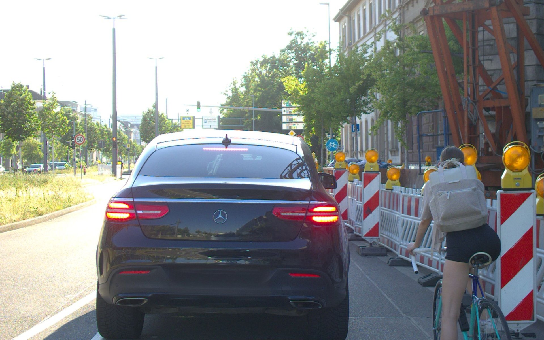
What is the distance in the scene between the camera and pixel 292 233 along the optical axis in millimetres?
7050

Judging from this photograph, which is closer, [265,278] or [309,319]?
[265,278]

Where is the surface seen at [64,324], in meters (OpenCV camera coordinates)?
(-1.87, 1.42, 8.80)

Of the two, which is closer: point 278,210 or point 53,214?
point 278,210

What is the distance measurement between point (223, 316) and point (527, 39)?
9.62 m

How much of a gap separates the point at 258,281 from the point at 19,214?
16.0m

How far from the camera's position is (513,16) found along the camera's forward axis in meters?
15.7

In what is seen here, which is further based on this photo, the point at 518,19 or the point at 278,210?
the point at 518,19

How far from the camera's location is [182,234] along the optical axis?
702 centimetres

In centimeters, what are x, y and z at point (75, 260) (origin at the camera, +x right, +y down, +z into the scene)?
(-278, 133, 1385)

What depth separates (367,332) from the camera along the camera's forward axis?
859 centimetres

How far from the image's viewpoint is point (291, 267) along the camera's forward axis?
696cm

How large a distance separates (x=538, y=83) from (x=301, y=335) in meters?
10.5

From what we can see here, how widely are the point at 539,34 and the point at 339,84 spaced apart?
28257mm

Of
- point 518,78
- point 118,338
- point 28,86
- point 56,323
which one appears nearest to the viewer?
point 118,338

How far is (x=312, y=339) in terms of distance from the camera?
776cm

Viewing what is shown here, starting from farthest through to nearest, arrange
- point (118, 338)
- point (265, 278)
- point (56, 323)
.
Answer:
point (56, 323), point (118, 338), point (265, 278)

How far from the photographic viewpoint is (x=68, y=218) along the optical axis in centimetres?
2329

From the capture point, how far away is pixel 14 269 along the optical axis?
1267cm

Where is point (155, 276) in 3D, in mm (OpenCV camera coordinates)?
(-834, 788, 7038)

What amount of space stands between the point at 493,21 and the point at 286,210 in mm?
9968

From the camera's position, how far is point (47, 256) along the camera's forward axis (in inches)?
564

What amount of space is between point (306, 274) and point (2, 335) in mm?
2849
